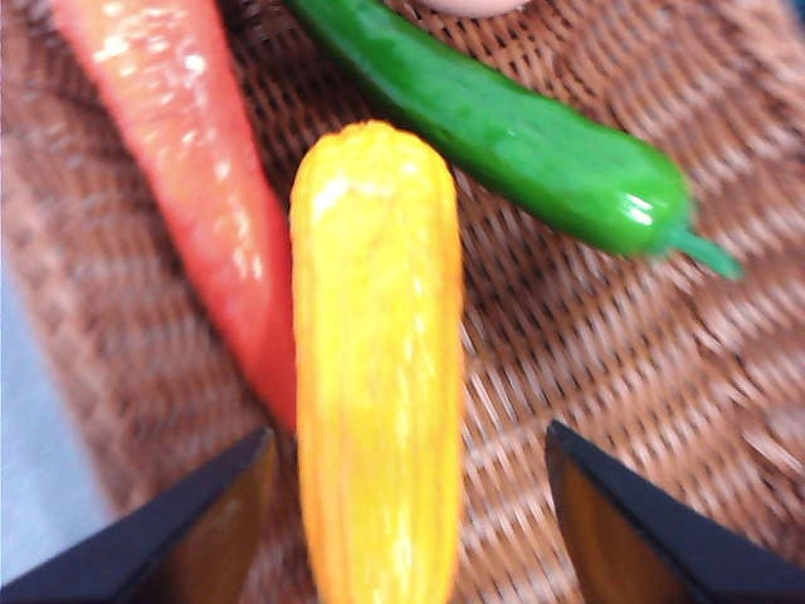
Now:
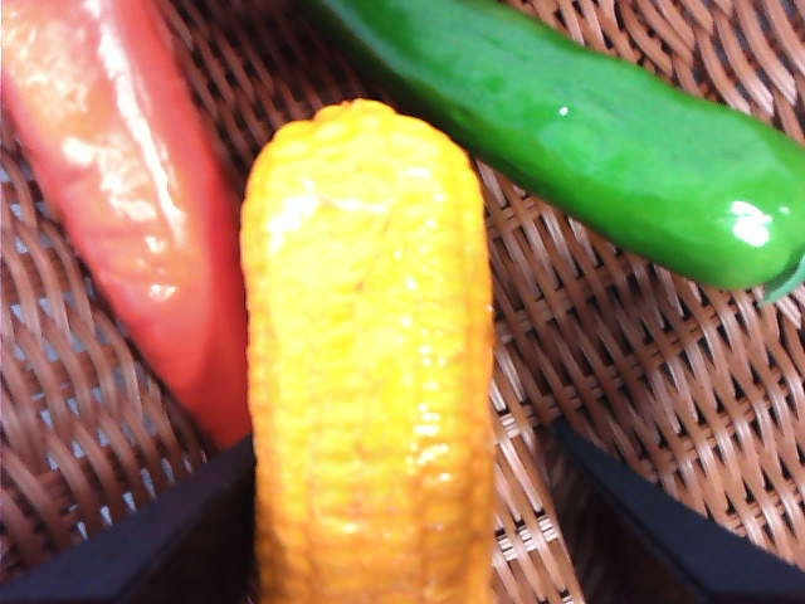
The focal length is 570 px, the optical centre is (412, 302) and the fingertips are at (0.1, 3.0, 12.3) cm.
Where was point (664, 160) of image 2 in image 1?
[577, 167]
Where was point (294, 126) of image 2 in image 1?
[328, 137]
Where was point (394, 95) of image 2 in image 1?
[393, 119]
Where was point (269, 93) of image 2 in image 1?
[301, 116]
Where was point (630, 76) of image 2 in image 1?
[555, 109]
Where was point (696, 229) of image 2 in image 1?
[600, 214]
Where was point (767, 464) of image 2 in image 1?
[654, 403]
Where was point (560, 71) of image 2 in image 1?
[509, 105]
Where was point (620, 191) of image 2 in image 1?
[549, 188]
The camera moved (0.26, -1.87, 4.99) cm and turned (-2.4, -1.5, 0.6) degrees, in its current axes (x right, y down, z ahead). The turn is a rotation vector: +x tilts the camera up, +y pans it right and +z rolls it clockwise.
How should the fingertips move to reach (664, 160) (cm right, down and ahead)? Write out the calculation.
Match in image 1: (577, 167)
Lens distortion: small
Without the rotation = (577, 167) rotated by (2.4, 1.5, -0.6) degrees = (594, 138)
Parallax in x = 594 - 664 = -70 px
Pixels from centre = 594 - 412 = 182 px
Depth = (focal length · move right - pixels from centre · move ahead) / parallax = (570 · 0.26 - 182 · 4.99) / (-70) = (148.2 - 908.18) / (-70) = -759.98 / (-70) = 10.9 cm
Right of the camera = (x - centre x) · depth / focal length = (664 - 412) · 10.9 / 570 = 4.8 cm
Down from the camera = (y - centre y) · depth / focal length = (160 - 302) · 10.9 / 570 = -2.7 cm
Offset = (right, down, depth) - fingertips = (4.8, -2.7, 10.9) - (0.1, 3.0, 12.3) = (4.7, -5.7, -1.4) cm
If I closed now, would that point be between the fingertips? no
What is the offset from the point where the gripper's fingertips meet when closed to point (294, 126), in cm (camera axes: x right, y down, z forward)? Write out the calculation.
Match in image 1: (328, 137)
Lens distortion: small
Without the rotation = (328, 137) rotated by (2.4, 1.5, -0.6) degrees = (340, 112)
Parallax in x = 340 - 294 = 46 px
Pixels from centre = 340 - 412 = -72 px
Depth = (focal length · move right - pixels from centre · move ahead) / parallax = (570 · 0.26 - (-72) · 4.99) / 46 = (148.2 - (-359.28)) / 46 = 507.48 / 46 = 11.0 cm
Right of the camera = (x - centre x) · depth / focal length = (294 - 412) · 11.0 / 570 = -2.3 cm
Down from the camera = (y - centre y) · depth / focal length = (126 - 302) · 11.0 / 570 = -3.4 cm
Offset = (right, down, depth) - fingertips = (-2.3, -3.4, 11.0) - (0.1, 3.0, 12.3) = (-2.4, -6.4, -1.3) cm
If I closed now, would that point be between the fingertips? no
